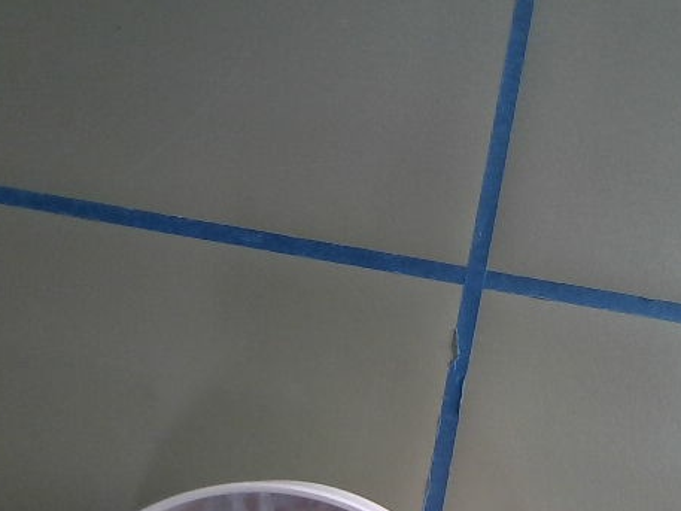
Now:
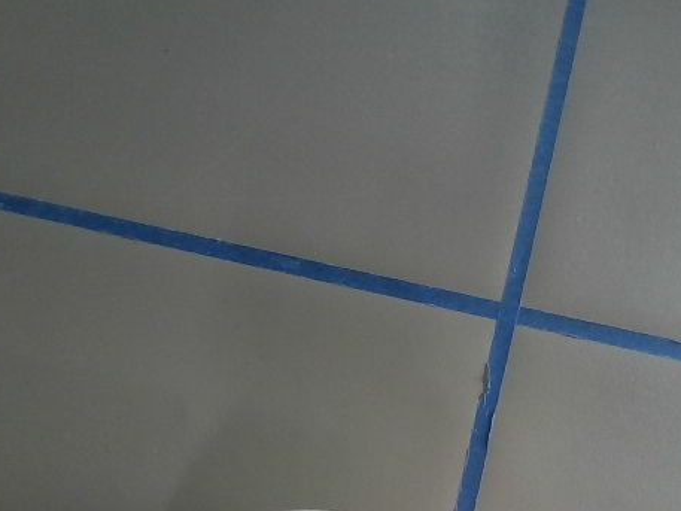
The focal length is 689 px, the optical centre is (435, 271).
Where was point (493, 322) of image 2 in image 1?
[460, 287]
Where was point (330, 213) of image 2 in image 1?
[290, 184]
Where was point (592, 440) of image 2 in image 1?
[565, 402]
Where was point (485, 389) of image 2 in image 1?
[454, 355]
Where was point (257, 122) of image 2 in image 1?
[213, 96]
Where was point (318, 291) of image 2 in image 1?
[281, 263]
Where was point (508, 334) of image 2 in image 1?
[476, 299]
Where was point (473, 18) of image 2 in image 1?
out of view
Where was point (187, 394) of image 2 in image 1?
[154, 373]
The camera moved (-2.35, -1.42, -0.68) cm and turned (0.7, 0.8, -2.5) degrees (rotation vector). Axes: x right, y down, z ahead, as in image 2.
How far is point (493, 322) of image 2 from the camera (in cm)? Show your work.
Match in image 1: (460, 287)
Lens distortion: small
Corrected for the turn = (460, 287) rotated by (-0.7, -0.8, 2.5) degrees = (449, 296)
Shift in x = 449 − 493 = -44 px
Pixels from centre = 449 − 435 = 14 px
Depth = (focal length × move right − pixels from centre × move ahead) ÷ shift = (689 × (-2.35) − 14 × (-0.68)) ÷ (-44) = (-1619.15 − (-9.52)) ÷ (-44) = -1609.63 ÷ (-44) = 36.6 cm
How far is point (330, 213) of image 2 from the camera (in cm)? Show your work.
Match in image 1: (290, 184)
Lens distortion: small
Corrected for the turn = (290, 184) rotated by (-0.7, -0.8, 2.5) degrees = (284, 186)
Shift in x = 284 − 330 = -46 px
Pixels from centre = 284 − 435 = -151 px
Depth = (focal length × move right − pixels from centre × move ahead) ÷ shift = (689 × (-2.35) − (-151) × (-0.68)) ÷ (-46) = (-1619.15 − 102.68) ÷ (-46) = -1721.83 ÷ (-46) = 37.4 cm
